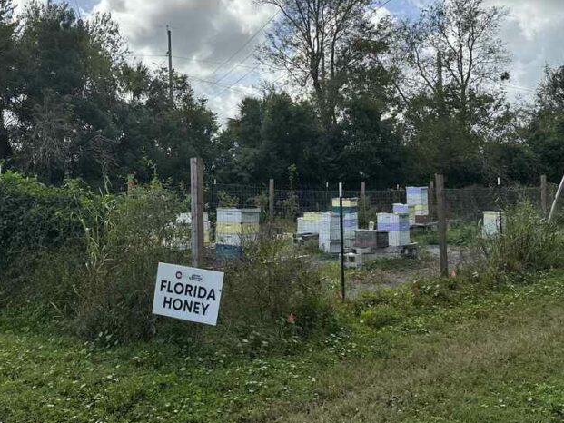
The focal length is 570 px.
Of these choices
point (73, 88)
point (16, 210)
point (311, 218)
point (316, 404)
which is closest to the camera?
point (316, 404)

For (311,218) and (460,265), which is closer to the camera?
(460,265)

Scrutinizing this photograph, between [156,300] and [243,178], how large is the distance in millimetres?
21692

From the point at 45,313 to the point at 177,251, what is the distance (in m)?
1.73

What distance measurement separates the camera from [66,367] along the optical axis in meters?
4.92

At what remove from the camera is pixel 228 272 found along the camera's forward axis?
5.91 metres

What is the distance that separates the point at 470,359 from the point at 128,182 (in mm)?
4000

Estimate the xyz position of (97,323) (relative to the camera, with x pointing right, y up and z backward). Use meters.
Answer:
(-1.83, -1.10, -5.63)

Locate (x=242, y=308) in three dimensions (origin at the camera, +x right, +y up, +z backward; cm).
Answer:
(-40, -96, -575)

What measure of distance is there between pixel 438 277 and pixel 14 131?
22.2 m

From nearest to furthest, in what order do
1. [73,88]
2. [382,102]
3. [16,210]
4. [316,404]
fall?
1. [316,404]
2. [16,210]
3. [73,88]
4. [382,102]

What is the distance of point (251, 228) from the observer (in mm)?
6648

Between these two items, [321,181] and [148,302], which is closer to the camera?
[148,302]

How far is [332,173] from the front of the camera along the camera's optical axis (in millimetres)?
28245

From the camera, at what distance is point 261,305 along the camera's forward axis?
5.81 metres

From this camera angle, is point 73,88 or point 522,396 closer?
point 522,396

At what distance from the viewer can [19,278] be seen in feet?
22.5

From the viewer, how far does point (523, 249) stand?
31.7 feet

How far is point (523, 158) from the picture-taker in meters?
31.2

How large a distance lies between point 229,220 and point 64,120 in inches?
688

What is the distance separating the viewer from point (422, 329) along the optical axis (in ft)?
21.0

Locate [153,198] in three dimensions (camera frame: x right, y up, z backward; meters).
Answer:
(-1.39, 0.15, -6.07)

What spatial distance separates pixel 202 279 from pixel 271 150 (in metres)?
22.1
